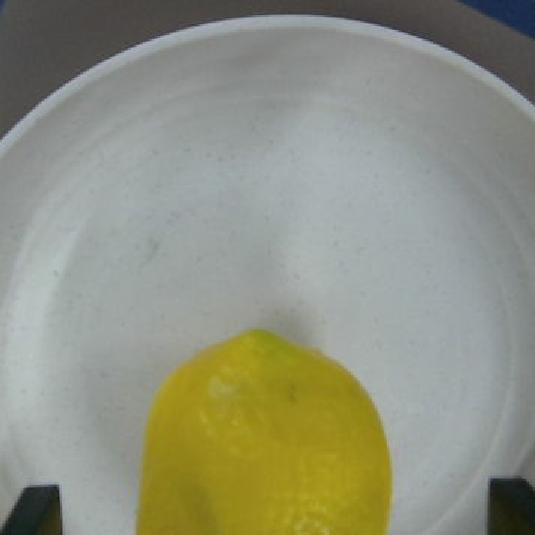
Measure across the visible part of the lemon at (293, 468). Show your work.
Real size: about 5.9 cm
Opposite edges: (142, 468), (391, 468)
Size in the image = 391 - 142 = 249 px
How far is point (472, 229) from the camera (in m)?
0.20
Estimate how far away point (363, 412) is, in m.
0.16
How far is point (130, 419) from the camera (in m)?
0.21
